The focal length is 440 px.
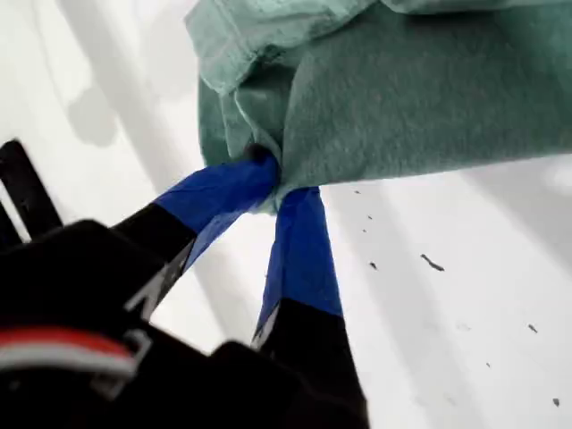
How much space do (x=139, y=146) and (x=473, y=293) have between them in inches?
11.33

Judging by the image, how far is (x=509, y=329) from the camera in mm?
220

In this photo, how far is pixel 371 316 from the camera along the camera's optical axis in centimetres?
28.0

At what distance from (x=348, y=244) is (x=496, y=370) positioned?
0.339 ft

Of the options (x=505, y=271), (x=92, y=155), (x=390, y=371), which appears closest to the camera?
(x=505, y=271)

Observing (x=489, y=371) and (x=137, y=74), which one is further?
(x=137, y=74)

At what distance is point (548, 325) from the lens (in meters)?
0.206

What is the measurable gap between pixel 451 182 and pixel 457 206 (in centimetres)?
1.2

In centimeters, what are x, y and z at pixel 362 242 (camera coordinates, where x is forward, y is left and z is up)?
(25.8, -4.7, -1.7)

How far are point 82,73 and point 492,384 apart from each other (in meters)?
0.390

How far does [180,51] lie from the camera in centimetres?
29.0

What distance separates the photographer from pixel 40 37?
40.7cm

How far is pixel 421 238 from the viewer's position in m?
0.230

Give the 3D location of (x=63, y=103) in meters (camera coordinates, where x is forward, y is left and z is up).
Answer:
(0.440, 0.219, 0.111)

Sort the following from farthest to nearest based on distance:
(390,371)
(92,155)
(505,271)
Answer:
(92,155) → (390,371) → (505,271)

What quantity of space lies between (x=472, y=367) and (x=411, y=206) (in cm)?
10.0

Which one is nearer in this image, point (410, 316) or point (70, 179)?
point (410, 316)

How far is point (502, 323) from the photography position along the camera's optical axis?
22.1 cm

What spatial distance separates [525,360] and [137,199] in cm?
34.5

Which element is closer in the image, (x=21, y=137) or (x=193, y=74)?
(x=193, y=74)

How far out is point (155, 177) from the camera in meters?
0.386

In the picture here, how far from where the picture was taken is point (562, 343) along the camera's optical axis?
20.5cm

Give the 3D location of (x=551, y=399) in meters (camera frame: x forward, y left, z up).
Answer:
(0.221, -0.135, -0.093)
